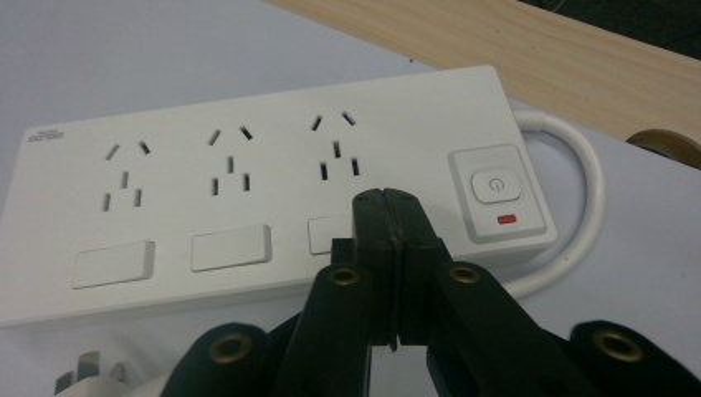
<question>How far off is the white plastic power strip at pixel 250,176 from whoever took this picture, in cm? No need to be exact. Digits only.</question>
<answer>14</answer>
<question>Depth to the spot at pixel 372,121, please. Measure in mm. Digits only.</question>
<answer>153</answer>
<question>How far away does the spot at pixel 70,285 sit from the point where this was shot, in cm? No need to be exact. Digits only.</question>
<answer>13</answer>
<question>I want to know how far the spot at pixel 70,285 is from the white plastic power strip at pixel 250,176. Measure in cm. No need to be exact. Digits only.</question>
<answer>8</answer>
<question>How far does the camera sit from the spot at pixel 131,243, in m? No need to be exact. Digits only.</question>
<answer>0.13</answer>
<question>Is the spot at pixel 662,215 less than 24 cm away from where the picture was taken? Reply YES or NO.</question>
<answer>YES</answer>
